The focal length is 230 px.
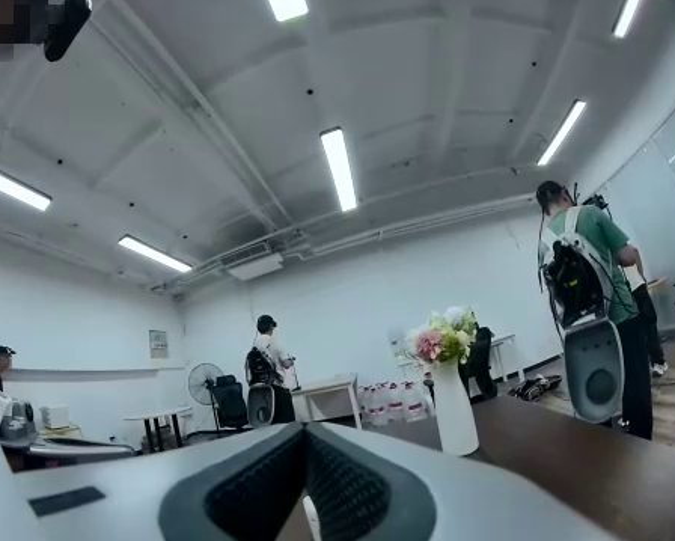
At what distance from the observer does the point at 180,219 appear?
2.788 m

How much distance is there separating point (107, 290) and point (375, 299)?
423.7 cm

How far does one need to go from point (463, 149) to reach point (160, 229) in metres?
4.839

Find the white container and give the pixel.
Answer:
(311,514)

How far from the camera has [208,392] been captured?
311.8 centimetres

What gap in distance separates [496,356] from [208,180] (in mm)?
4631

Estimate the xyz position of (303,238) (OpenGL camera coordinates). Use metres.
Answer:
(-0.521, 0.500, -3.553)

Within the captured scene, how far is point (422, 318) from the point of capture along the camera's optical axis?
329.2 centimetres

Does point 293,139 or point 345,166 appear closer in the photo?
point 345,166

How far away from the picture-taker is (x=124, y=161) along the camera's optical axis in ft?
5.583

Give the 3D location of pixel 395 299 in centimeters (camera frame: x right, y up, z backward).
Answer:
(89.8, -42.8, -347.7)

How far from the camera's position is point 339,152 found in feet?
6.641

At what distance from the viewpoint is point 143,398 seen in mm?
2490

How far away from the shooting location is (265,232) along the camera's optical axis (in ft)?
12.285

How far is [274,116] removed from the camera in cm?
226.0

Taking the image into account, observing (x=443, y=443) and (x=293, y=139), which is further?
(x=293, y=139)

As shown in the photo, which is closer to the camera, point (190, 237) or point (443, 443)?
point (443, 443)

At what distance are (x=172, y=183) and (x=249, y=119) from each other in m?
1.169
